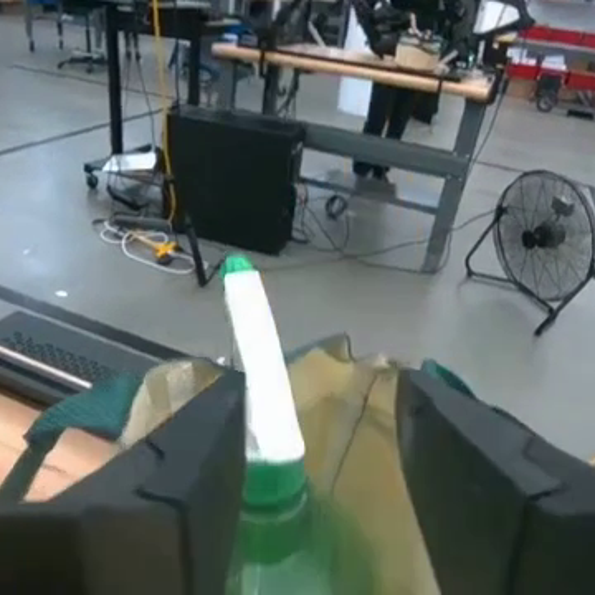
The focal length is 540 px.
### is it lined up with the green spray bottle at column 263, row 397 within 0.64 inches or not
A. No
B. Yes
A

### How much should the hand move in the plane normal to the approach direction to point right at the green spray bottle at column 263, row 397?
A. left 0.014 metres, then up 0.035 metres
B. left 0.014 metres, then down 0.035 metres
B

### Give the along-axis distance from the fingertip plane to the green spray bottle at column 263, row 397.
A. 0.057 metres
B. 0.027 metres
A

